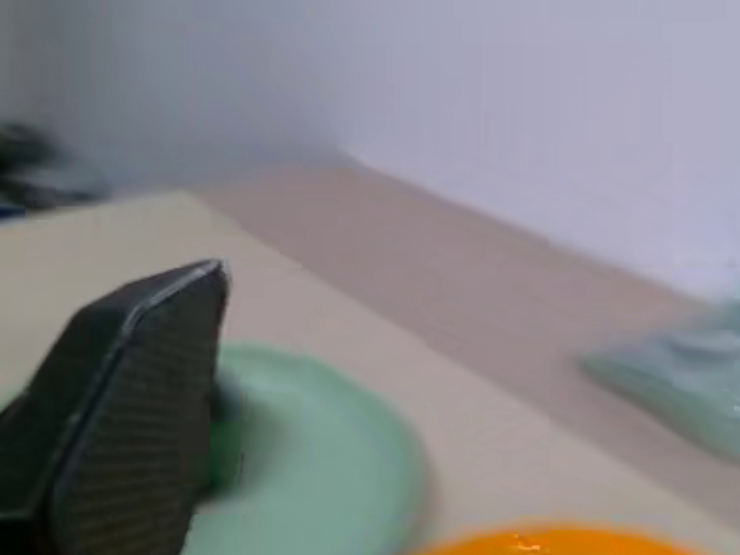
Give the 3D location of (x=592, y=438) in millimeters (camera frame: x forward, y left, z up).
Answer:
(378, -111, -80)

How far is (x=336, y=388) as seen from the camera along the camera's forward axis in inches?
15.55

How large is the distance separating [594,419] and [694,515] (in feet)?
0.254

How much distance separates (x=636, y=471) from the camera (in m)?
0.353

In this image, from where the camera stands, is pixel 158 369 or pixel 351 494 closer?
pixel 158 369

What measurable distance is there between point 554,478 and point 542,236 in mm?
306

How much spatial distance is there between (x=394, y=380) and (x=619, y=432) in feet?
0.396

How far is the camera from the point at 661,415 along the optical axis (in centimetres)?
39.3

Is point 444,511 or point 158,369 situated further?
point 444,511

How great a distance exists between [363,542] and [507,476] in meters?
0.081

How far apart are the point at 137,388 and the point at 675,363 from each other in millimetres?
390

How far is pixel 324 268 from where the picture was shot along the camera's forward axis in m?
0.559

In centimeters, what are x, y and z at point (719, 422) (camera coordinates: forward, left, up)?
(37.1, -17.4, -7.2)

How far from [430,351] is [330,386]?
0.076 m

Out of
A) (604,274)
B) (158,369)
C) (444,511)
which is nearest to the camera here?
(158,369)

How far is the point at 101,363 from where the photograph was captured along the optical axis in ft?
0.228

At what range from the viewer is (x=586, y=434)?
1.244 ft

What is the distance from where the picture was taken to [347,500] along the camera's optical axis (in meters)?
0.326

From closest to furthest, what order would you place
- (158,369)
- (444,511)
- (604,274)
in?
(158,369), (444,511), (604,274)

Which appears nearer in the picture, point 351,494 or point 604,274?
point 351,494

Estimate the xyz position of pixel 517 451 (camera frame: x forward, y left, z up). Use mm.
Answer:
(366, -71, -83)

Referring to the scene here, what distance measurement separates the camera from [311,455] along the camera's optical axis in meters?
0.356

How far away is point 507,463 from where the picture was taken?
0.358 m
